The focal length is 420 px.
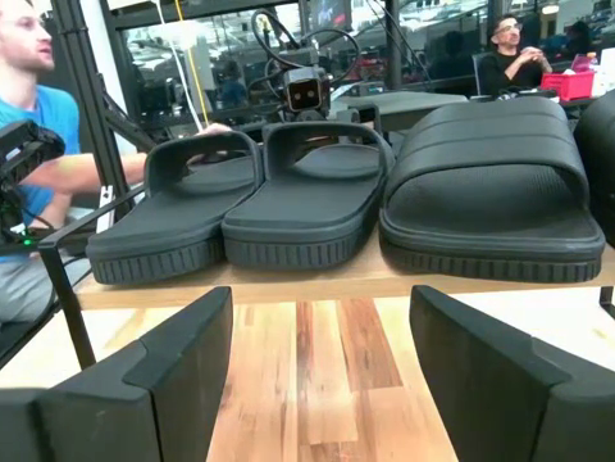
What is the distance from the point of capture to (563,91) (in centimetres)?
226.2

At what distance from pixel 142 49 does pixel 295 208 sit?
385.3 centimetres

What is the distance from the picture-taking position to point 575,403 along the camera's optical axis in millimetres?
55

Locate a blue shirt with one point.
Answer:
(57, 113)

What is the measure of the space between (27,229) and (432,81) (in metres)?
3.440

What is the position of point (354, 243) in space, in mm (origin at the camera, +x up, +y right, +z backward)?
(-7, 26, -237)

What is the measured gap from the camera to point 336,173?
0.317 metres

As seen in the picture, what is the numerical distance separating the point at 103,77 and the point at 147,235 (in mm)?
583

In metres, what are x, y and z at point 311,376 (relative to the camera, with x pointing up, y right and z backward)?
(-0.125, 0.003, -0.356)

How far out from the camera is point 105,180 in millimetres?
720

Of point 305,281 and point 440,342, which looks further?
point 305,281

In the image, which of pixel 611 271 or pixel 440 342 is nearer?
pixel 440 342

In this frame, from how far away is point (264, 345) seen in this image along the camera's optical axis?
1.323 ft

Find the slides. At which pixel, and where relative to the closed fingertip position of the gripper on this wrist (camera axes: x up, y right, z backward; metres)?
(484, 180), offset (0.048, 0.098, -0.137)

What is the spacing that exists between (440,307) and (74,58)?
75.6 cm

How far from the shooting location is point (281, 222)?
0.232 metres

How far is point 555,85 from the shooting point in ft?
7.597

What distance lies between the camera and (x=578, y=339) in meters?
0.365

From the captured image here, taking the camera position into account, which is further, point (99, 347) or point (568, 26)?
point (568, 26)
